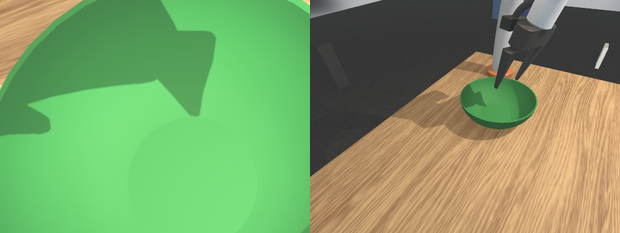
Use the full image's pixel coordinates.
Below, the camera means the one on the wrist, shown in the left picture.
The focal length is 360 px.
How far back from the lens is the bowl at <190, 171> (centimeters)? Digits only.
20.5
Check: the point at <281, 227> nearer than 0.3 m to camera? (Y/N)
Y
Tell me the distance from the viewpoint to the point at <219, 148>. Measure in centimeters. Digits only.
20.3
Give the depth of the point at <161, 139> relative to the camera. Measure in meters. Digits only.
0.212
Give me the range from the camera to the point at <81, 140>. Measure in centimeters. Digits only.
21.0
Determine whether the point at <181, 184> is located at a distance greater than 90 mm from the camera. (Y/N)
Y
